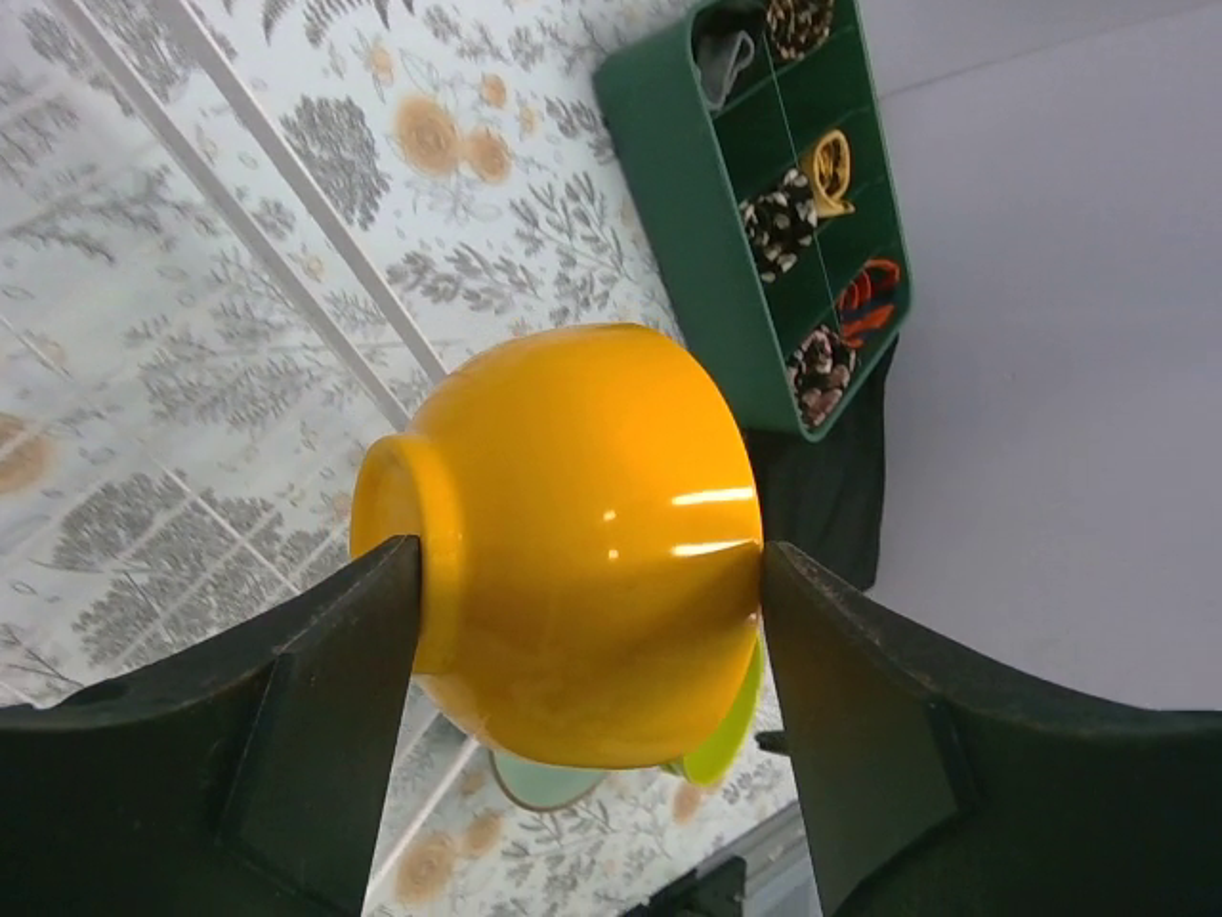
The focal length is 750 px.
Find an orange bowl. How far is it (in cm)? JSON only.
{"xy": [583, 541], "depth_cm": 13.6}
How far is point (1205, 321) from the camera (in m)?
0.60
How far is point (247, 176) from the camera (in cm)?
33.4
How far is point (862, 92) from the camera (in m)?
0.59
